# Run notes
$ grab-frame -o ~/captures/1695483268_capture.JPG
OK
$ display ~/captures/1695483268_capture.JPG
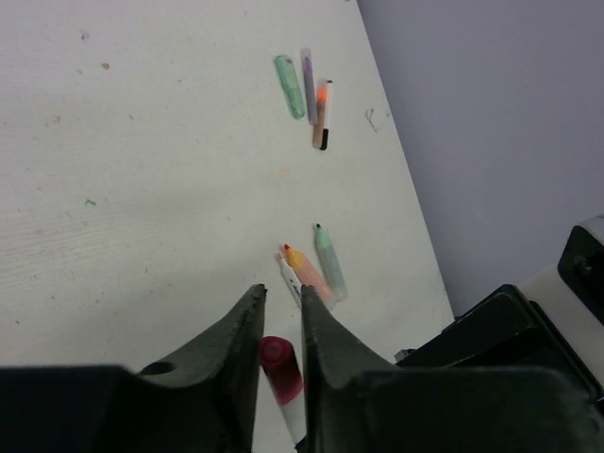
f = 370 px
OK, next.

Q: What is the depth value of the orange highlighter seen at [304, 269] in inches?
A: 16.9
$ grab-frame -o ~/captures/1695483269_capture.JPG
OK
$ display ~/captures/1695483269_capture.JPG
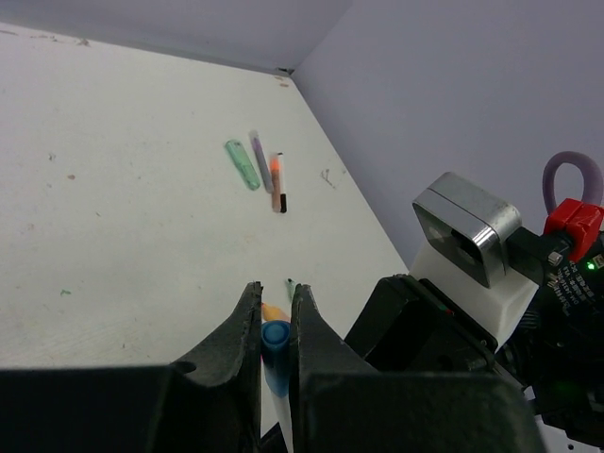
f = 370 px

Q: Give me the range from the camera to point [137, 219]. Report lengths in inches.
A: 15.9
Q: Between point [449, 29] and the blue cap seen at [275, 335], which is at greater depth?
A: point [449, 29]
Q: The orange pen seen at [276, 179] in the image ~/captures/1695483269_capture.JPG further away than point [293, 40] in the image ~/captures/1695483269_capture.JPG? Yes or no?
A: No
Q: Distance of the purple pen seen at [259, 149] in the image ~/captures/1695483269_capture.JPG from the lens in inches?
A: 23.9
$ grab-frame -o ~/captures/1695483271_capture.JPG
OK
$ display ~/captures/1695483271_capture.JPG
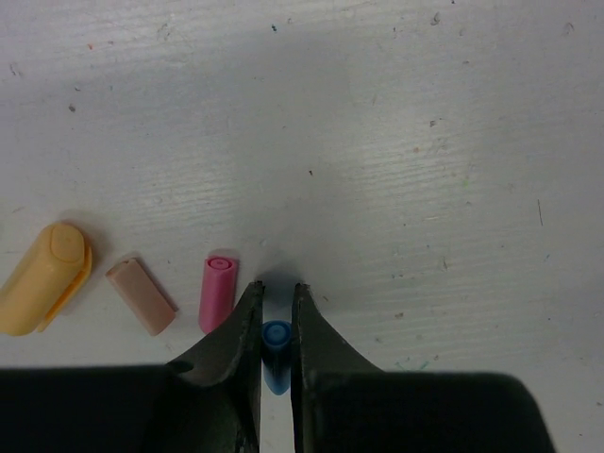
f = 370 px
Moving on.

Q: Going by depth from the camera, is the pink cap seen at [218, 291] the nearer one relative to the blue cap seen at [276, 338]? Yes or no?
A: No
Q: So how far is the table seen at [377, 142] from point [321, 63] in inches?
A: 1.3
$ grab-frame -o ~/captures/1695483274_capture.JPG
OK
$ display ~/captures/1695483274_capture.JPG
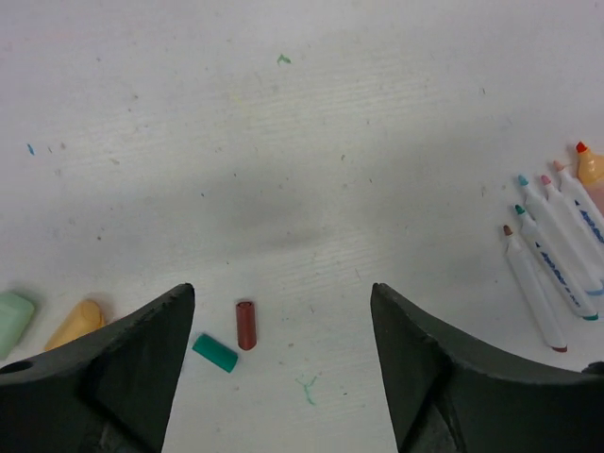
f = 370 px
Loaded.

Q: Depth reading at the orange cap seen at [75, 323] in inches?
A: 8.8
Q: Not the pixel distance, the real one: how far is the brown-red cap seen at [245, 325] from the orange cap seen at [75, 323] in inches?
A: 4.1
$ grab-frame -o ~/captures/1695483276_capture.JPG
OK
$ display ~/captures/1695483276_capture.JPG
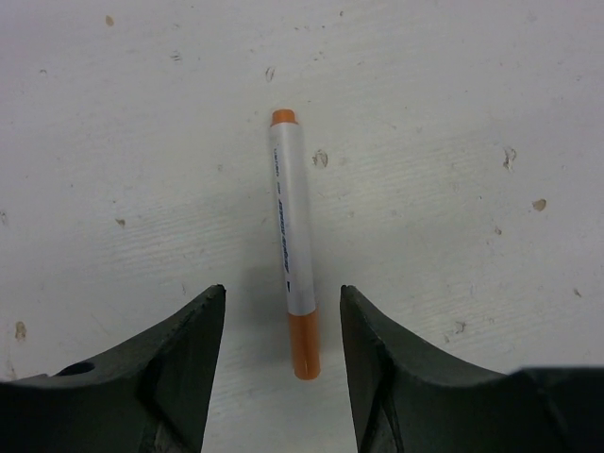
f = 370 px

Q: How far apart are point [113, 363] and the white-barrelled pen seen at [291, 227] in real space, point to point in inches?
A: 4.2
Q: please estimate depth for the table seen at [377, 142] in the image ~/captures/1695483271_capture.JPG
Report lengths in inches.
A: 5.0
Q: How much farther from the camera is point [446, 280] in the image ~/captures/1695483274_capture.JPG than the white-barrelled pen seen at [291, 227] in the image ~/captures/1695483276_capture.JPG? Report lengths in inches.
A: 3.5
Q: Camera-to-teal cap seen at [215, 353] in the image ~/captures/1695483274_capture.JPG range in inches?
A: 9.7
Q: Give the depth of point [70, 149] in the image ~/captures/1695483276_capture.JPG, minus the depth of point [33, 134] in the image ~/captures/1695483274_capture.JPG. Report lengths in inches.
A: -1.8
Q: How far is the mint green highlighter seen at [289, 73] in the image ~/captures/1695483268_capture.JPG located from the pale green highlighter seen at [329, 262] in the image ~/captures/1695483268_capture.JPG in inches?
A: 10.2
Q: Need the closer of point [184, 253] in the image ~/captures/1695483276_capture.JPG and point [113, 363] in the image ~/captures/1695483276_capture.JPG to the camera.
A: point [113, 363] in the image ~/captures/1695483276_capture.JPG
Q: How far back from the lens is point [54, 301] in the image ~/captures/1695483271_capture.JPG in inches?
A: 5.2
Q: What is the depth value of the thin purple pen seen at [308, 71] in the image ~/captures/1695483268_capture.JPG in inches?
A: 20.9
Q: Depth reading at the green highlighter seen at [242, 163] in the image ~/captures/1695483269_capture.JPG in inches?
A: 21.9
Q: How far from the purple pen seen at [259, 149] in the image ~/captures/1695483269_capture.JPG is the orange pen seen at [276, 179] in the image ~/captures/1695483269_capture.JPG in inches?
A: 2.4
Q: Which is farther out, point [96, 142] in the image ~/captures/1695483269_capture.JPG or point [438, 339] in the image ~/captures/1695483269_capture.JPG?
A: point [96, 142] in the image ~/captures/1695483269_capture.JPG
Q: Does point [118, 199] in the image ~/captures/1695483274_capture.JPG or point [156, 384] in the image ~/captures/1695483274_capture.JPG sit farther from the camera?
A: point [118, 199] in the image ~/captures/1695483274_capture.JPG
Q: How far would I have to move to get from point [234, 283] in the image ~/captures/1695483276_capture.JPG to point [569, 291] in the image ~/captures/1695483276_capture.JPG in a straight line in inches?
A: 6.4
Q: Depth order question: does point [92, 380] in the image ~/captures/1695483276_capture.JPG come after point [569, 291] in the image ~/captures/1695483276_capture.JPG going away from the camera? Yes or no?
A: No
